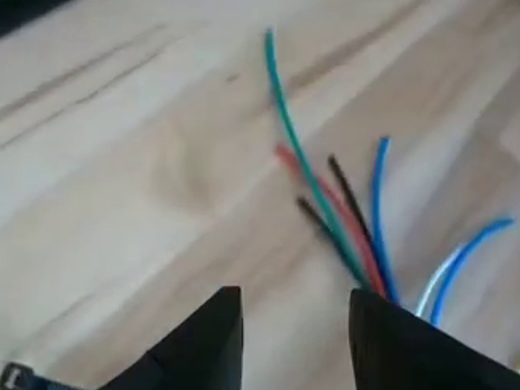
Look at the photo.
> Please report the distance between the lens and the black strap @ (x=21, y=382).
14.3 cm.
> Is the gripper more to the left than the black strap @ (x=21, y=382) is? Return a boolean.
False
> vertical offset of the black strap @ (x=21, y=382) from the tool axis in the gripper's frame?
Down: 3.7 cm.
